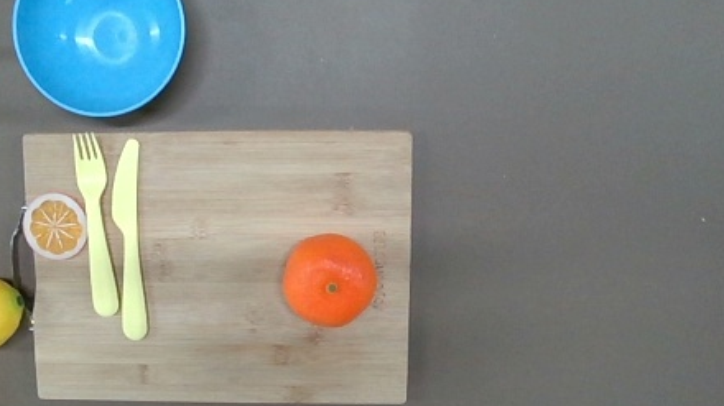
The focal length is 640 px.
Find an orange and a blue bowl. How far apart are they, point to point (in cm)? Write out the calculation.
Orange: at (331, 275), depth ≈ 48.8 cm
Blue bowl: at (96, 20), depth ≈ 52.2 cm
Gap in the image plane ≈ 27.9 cm
Depth gap = 52.2 − 48.8 = 3.4 cm
Distance = √(gap in the image plane² + depth gap²) = √(27.9² + 3.4²) = 28.1 cm
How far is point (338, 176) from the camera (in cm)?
53.5
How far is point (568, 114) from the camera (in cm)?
53.3
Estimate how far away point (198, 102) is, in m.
0.544
